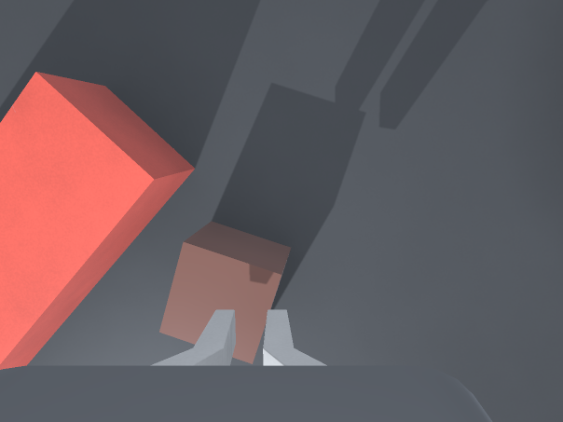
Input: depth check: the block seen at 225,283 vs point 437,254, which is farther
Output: point 437,254
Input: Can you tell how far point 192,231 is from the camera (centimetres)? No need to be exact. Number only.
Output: 19
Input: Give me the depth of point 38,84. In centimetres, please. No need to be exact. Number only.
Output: 14
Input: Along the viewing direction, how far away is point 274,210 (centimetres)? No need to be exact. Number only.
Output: 19
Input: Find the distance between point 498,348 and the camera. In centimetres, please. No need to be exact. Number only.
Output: 19
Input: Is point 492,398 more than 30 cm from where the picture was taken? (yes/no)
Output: no
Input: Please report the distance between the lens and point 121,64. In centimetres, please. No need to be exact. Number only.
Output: 18
